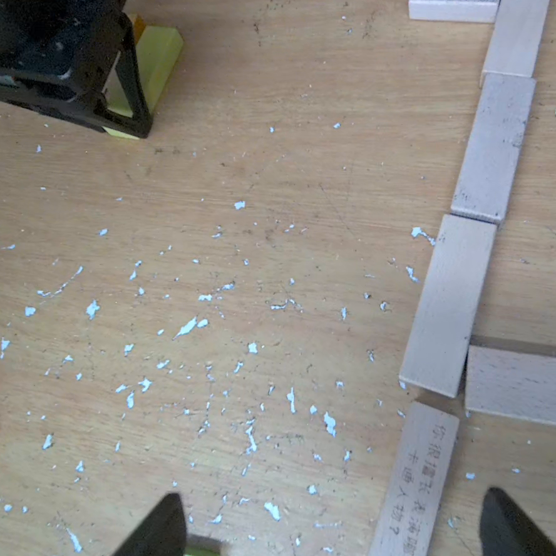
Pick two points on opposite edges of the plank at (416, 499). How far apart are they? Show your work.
Real size: about 2.4 cm
Endpoints: (386, 492), (438, 505)
Size in pixels = sqrt((438 - 386)^2 + (505 - 492)^2) = 54 px
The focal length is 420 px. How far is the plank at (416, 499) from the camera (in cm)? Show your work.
Distance = focal length * real size / size in pixels = 420 * 2.4 / 54 = 18.7 cm
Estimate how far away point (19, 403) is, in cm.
27.0
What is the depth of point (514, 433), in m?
0.208
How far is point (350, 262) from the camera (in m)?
0.254
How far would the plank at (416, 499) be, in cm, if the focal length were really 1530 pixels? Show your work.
Distance = focal length * real size / size in pixels = 1530 * 2.4 / 54 = 68.0 cm
